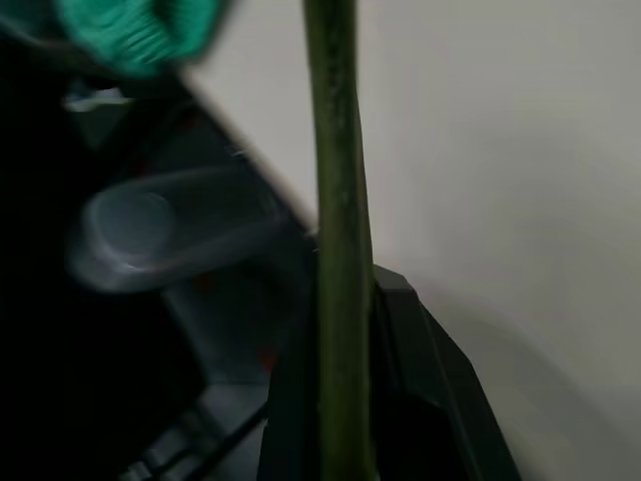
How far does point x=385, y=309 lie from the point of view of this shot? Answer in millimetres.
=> 71 millimetres
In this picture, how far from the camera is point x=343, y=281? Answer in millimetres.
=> 62 millimetres
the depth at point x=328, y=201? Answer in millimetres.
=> 60 millimetres
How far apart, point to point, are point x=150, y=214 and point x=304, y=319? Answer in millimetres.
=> 302 millimetres
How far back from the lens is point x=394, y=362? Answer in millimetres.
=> 62 millimetres
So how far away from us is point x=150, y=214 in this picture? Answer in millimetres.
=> 336 millimetres
